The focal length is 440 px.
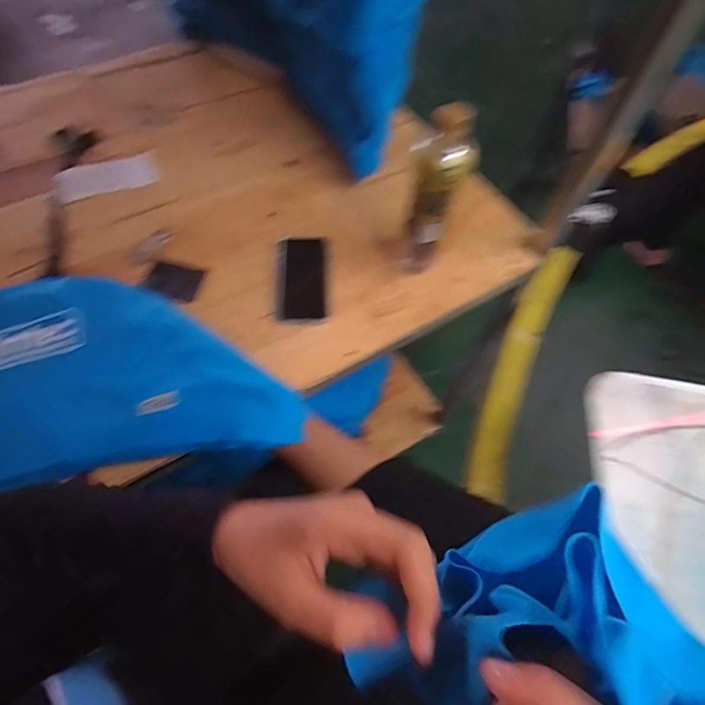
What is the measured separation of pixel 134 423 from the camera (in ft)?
1.508

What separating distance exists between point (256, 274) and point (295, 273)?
0.180 feet

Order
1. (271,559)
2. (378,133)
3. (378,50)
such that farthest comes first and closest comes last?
(378,133), (378,50), (271,559)

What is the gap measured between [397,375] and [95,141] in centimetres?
83.1

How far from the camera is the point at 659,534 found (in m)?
0.436

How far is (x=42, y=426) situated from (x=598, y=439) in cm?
59.8

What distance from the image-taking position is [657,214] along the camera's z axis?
62.21 inches

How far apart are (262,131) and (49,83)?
0.423 metres

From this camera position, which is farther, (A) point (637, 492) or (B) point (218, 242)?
(B) point (218, 242)

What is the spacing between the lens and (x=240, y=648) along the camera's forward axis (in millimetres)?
477

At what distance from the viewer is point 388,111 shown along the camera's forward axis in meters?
0.681

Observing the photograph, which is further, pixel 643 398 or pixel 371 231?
pixel 371 231

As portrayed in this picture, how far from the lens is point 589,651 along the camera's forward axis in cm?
15.0

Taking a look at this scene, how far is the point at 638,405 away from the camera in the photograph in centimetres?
51.1

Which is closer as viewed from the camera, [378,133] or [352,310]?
[352,310]

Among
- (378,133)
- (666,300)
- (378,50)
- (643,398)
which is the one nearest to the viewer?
(643,398)

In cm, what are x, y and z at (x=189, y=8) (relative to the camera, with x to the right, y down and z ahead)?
(-31.2, -65.9, 84.8)

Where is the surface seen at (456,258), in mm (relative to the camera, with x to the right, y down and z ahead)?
(148, -134, 632)

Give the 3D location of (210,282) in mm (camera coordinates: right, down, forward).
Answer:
(-192, -94, 599)

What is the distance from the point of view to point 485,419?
0.649m

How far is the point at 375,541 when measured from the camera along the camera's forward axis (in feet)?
0.653

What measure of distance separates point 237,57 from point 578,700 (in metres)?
1.186

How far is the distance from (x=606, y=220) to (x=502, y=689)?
0.943 m
